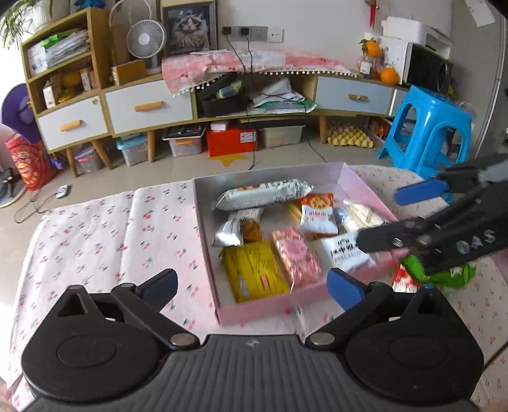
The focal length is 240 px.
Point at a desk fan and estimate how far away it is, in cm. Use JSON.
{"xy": [146, 38], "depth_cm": 70.2}
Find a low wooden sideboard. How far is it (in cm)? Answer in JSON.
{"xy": [149, 107], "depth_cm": 81.6}
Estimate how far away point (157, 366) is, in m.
0.047
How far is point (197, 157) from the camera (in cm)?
105.5
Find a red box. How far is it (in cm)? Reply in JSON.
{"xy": [231, 141], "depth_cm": 102.3}
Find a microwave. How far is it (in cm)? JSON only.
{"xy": [426, 68], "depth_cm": 87.6}
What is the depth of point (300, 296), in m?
0.210
